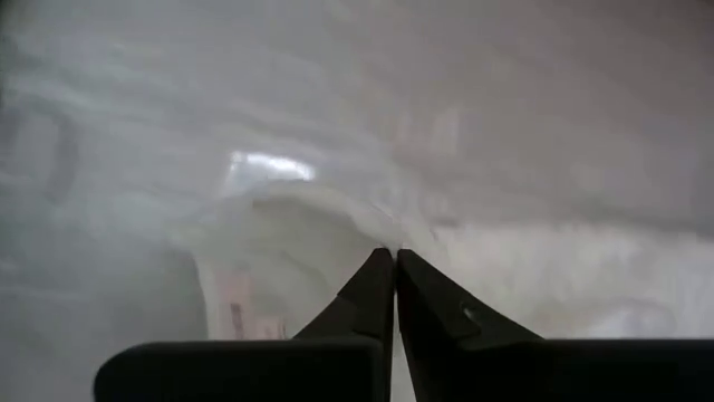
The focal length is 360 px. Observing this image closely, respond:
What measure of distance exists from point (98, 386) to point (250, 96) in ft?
0.49

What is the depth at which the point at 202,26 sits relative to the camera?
0.16m

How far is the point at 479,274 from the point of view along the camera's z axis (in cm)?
20.2

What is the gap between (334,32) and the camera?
7.19 inches

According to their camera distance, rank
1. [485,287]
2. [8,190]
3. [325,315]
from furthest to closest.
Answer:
1. [485,287]
2. [8,190]
3. [325,315]

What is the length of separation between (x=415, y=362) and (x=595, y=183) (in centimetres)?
21.9

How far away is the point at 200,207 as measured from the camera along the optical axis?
0.517 ft

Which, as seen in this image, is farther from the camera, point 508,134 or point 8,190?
point 508,134

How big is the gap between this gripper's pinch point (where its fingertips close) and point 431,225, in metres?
0.09

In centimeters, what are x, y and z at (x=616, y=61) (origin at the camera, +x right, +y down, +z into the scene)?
(18.1, -10.1, 25.3)

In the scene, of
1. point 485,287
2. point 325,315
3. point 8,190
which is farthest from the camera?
point 485,287

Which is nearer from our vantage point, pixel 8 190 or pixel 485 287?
pixel 8 190

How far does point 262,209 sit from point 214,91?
0.188 ft

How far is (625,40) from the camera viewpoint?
0.842ft

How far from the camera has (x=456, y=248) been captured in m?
0.20

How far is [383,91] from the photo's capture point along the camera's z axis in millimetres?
190

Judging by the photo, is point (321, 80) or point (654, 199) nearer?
point (321, 80)

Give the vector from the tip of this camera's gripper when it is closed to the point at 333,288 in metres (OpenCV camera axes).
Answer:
(-0.023, 0.022, 0.064)

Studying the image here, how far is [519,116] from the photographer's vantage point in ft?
0.73

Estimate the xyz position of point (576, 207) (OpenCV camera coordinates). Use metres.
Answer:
(0.139, 0.002, 0.232)

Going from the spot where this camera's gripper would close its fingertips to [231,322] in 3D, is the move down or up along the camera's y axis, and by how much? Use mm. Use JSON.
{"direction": "down", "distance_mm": 33}

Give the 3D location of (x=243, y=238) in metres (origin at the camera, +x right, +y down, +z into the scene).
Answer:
(-0.052, 0.015, 0.162)

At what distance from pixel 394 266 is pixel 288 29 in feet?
0.45

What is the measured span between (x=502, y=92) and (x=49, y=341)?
0.823 feet

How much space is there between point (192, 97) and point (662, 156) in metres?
0.32

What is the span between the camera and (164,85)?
155 mm

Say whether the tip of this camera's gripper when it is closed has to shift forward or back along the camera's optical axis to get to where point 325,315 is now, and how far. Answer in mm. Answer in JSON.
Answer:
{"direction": "back", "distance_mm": 43}
